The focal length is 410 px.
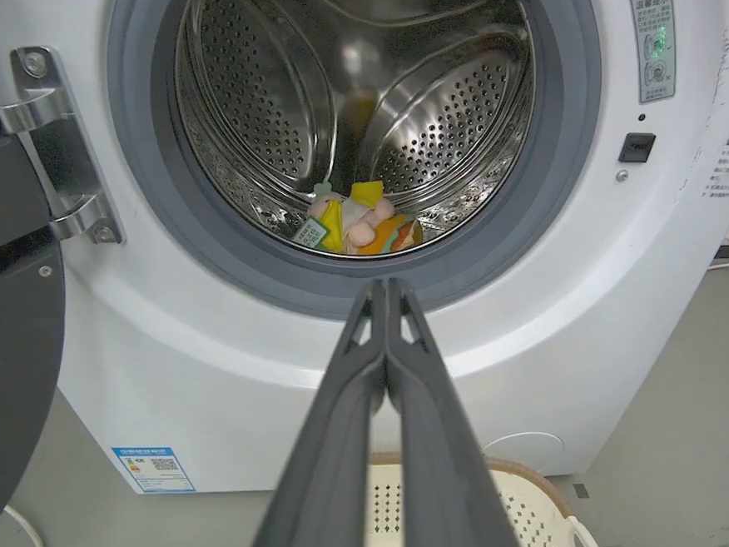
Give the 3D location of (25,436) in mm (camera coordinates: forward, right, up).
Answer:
(308, -250, -121)

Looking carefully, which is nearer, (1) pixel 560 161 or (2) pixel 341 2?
(1) pixel 560 161

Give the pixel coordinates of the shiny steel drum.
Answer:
(267, 102)

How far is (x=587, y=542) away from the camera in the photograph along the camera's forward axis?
356 mm

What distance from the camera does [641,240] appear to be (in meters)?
0.329

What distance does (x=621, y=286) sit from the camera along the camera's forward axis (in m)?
0.349

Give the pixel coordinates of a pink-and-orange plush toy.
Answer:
(358,226)

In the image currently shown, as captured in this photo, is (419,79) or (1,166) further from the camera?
(419,79)

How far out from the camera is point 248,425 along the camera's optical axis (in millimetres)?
461

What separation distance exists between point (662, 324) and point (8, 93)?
56.3 cm

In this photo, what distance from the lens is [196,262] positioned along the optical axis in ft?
1.210

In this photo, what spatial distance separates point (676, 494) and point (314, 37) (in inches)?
33.81

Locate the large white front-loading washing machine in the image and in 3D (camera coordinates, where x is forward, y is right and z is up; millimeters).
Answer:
(200, 377), at (420, -164, -104)

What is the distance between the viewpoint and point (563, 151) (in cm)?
30.2

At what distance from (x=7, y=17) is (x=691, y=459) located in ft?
3.036

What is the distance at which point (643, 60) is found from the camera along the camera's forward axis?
0.881ft

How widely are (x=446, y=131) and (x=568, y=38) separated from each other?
41.0cm

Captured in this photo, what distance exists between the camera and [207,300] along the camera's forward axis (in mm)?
389

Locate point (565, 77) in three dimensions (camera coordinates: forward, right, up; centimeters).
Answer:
(27.4, 13.8, 13.5)

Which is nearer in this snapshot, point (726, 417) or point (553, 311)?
point (553, 311)
